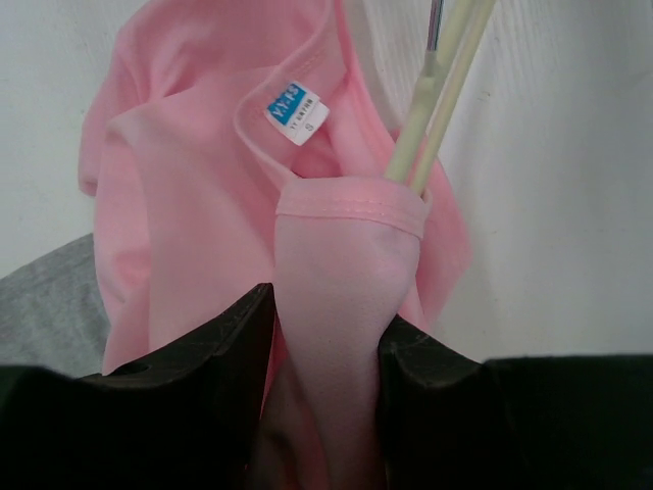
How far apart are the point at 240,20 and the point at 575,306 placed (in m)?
0.287

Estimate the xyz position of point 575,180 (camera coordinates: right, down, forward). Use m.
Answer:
(0.157, -0.045, 0.252)

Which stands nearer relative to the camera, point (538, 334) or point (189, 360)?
point (189, 360)

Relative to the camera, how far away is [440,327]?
0.955 ft

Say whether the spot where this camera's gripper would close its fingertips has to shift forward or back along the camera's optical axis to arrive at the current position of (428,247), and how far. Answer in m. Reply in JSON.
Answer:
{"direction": "forward", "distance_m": 0.119}

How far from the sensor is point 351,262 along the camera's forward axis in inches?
4.37

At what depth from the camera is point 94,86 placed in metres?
0.282

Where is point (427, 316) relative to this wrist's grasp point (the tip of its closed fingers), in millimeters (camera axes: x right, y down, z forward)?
(76, 31, 136)

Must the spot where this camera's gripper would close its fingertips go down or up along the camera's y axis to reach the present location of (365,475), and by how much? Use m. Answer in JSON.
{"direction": "down", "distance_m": 0.042}

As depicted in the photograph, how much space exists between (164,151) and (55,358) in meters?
0.237

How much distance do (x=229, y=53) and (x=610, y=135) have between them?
239 millimetres

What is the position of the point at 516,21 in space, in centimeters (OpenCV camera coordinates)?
(11.1, -13.6, 23.4)

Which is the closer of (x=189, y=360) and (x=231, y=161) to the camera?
(x=189, y=360)

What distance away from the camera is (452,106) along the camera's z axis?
0.825 feet

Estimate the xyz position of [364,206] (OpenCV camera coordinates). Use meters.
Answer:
(0.010, -0.013, 0.115)

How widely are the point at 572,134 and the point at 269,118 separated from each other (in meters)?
0.186

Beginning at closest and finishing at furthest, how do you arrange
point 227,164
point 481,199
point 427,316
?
point 227,164 → point 481,199 → point 427,316

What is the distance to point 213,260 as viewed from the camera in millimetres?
229

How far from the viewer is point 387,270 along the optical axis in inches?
4.37

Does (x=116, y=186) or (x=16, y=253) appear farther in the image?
(x=16, y=253)

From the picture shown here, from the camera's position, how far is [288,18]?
239 mm

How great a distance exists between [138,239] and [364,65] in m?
0.179

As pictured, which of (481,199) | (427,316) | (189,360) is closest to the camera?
(189,360)

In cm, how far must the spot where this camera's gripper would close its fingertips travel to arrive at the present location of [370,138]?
13.5

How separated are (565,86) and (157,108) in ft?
0.810

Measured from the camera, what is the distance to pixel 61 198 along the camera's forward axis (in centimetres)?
30.9

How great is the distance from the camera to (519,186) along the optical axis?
25.8 centimetres
